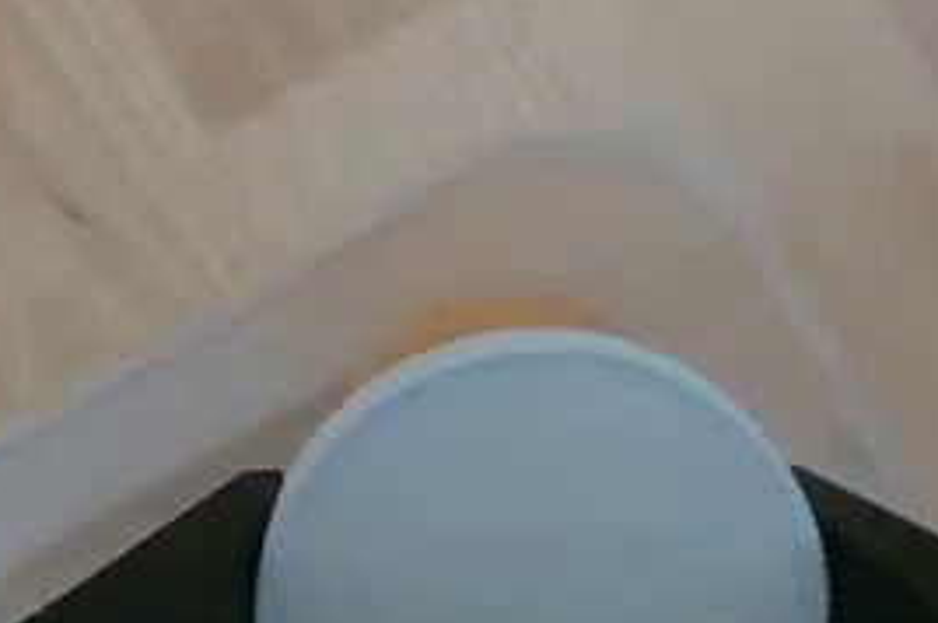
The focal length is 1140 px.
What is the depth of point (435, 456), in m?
0.083
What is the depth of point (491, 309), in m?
0.161
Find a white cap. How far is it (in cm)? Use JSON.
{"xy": [544, 568], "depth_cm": 8.3}
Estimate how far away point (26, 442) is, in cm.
16.6
